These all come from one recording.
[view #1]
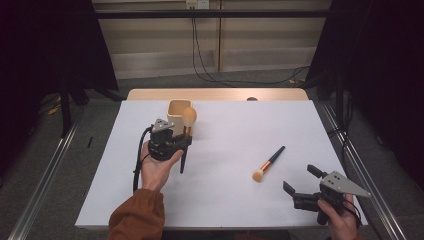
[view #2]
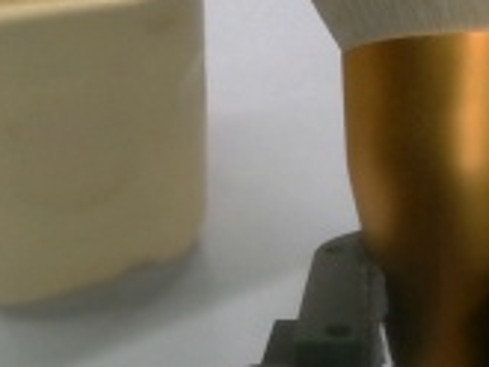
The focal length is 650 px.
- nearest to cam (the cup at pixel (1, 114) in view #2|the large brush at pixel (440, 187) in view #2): large brush
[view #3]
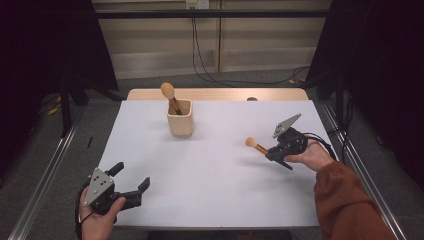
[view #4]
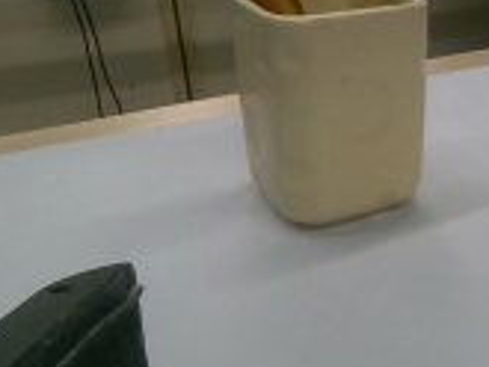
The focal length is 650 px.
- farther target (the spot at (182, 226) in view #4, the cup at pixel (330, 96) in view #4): spot at (182, 226) in view #4
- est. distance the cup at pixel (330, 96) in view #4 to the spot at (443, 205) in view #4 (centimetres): 9.7
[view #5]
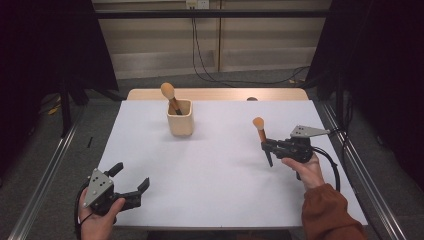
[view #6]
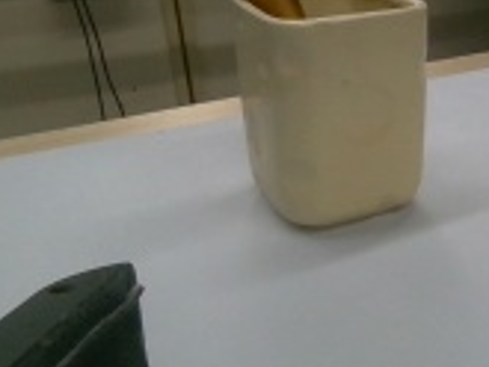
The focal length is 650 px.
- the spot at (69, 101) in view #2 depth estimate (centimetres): 17.2
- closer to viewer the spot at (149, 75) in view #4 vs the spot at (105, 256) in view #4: spot at (105, 256) in view #4
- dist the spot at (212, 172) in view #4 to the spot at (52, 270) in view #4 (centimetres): 11.8
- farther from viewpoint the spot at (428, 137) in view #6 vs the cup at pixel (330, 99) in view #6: spot at (428, 137) in view #6
